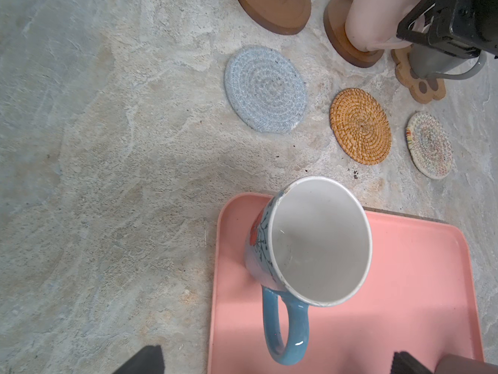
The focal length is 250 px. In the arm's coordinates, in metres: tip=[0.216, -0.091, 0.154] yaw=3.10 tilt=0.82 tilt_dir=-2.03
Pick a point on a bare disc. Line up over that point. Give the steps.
Bare disc: pixel (272, 0)
Spot straight below the gripper: (206, 318)
Offset right in the picture: about 0.055 m
Offset up in the picture: about 0.364 m
Picture right, in the arm's axes = (cos(yaw), sin(yaw)) = (cos(3.10), sin(3.10)) = (-0.999, 0.042)
Picture up, in the arm's axes = (-sin(yaw), cos(yaw)) = (-0.042, -0.999)
Move = offset right * picture right + offset up * picture up = 0.055 * (-0.999, 0.042) + 0.364 * (-0.042, -0.999) = (-0.070, -0.361) m
Target = tip + move = (0.216, -0.091) + (-0.070, -0.361) = (0.146, -0.452) m
Distance to move = sqrt((-0.070)^2 + (-0.361)^2) = 0.368 m
Lined up before moving (within 0.02 m)? 0.368 >= 0.02, so no
